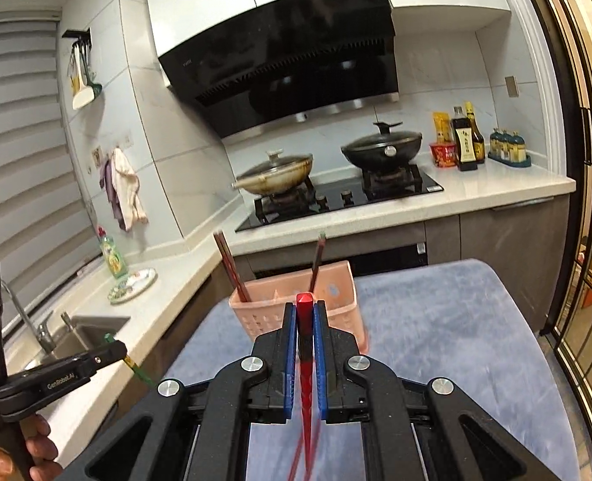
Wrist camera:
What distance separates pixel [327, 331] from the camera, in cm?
Somewhere near 10 centimetres.
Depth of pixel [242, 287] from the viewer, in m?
0.43 metres.
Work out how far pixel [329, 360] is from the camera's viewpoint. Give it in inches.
About 3 inches from the camera.
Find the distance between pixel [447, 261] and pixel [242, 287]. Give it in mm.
Close to 691 millimetres.
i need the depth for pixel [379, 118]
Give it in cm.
Its depth is about 116 centimetres.
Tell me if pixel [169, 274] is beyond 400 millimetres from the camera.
yes
